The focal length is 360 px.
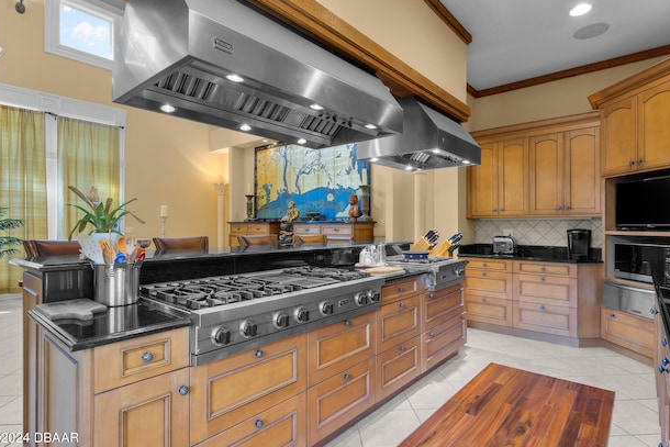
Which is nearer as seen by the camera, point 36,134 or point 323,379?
point 323,379

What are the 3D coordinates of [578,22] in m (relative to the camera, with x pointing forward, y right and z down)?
(3.33, 2.28, -1.88)

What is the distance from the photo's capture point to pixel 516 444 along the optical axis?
6.69 feet

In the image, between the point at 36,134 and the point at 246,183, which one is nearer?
the point at 36,134

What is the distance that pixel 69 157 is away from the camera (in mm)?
6395

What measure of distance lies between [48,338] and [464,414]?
234 cm

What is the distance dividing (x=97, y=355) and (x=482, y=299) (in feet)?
13.4

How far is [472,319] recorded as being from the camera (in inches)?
173

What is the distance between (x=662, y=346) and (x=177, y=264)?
8.08 ft

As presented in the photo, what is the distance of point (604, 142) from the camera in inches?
145

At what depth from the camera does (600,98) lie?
3691mm

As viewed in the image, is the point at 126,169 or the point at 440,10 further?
the point at 126,169

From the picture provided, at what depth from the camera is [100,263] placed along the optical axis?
5.02 ft

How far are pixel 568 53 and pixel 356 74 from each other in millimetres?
3206

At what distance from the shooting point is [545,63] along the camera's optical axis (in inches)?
164

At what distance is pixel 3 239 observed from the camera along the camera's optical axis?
5.60 meters

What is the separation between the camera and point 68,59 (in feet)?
20.5

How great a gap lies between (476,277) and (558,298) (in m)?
0.88

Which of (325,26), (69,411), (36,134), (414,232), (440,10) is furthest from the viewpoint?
(36,134)

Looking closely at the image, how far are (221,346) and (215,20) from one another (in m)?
1.22

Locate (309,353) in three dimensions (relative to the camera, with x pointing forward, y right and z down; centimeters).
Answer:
(179, -13, 65)

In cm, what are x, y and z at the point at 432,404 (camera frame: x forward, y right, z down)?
(250, 68, 127)

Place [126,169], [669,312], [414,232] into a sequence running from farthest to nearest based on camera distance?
[126,169] > [414,232] > [669,312]
